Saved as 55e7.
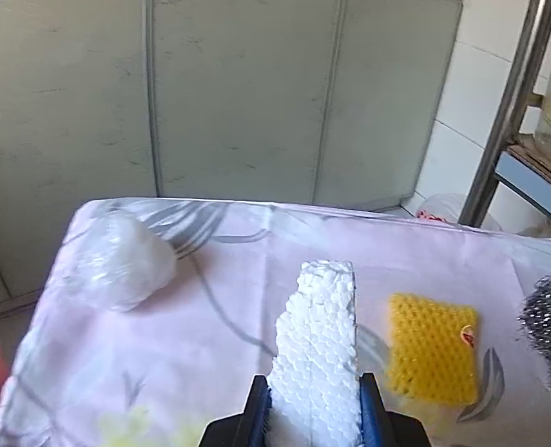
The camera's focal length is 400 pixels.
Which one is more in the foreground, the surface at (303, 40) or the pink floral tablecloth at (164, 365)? pink floral tablecloth at (164, 365)
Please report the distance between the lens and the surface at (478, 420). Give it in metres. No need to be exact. 0.19
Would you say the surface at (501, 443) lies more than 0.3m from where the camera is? No
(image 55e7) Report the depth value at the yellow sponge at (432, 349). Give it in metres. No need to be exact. 0.22
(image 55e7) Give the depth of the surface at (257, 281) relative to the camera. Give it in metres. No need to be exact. 0.27
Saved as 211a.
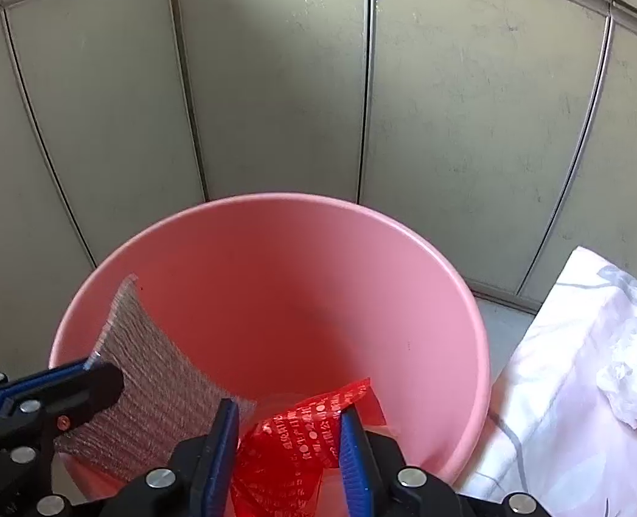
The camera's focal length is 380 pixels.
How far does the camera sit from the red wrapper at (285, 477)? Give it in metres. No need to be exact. 0.11
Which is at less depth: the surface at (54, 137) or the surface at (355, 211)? surface at (355, 211)
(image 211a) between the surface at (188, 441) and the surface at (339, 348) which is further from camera surface at (339, 348)
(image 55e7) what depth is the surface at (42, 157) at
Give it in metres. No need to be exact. 0.65
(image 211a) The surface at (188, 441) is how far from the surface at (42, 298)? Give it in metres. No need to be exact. 0.56
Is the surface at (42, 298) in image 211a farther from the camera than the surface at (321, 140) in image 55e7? No
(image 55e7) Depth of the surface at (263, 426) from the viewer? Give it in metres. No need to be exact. 0.09
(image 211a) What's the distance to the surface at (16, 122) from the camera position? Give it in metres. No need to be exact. 0.36
